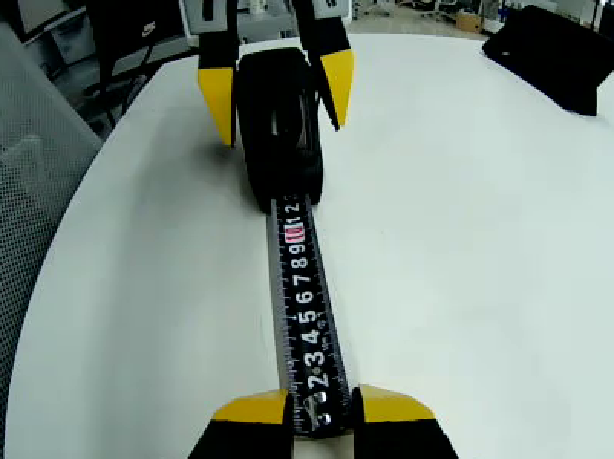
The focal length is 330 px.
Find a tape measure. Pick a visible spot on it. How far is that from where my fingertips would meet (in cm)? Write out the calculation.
Where the fingertips would meet: pixel (324, 387), depth ≈ 12.5 cm
Tape measure: pixel (310, 351), depth ≈ 13.0 cm
Ahead = object depth − fingertip depth = 13.0 − 12.5 = 0.5 cm
Right of the fingertips ≈ -0.6 cm
Down from the fingertips ≈ -1.5 cm
Straight-line distance = √(ahead² + right² + down²) = √(0.5² + (-0.6)² + (-1.5)²) = 1.7 cm
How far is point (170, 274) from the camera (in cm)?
17.1
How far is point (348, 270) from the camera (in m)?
0.168
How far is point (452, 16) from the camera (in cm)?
359.0
